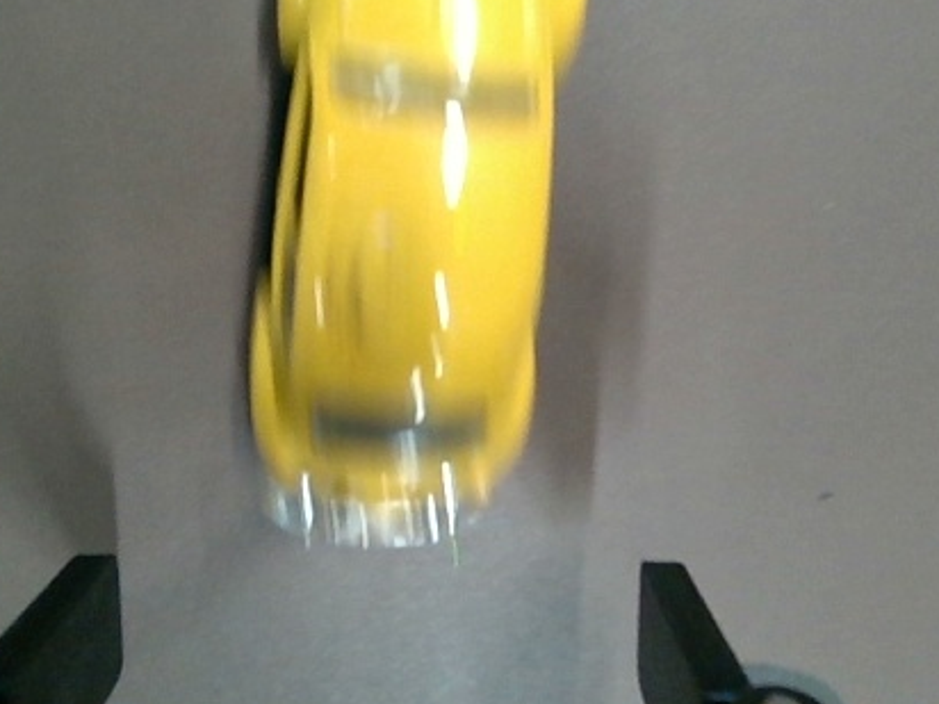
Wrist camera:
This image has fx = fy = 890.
Query: TCP to the yellow beetle car, side/vertical/depth components? No need to be exact.
Result: right by 1 cm, then up by 7 cm, then back by 3 cm
